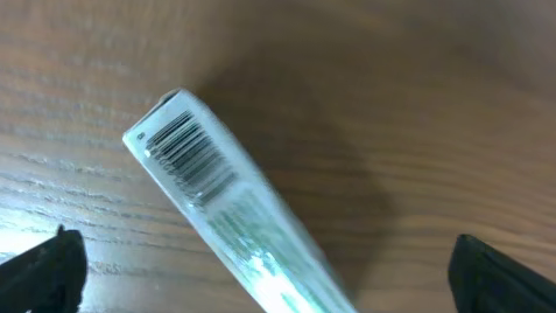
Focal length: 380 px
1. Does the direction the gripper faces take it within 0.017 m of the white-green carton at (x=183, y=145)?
no
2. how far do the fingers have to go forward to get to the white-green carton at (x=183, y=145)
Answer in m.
0.028
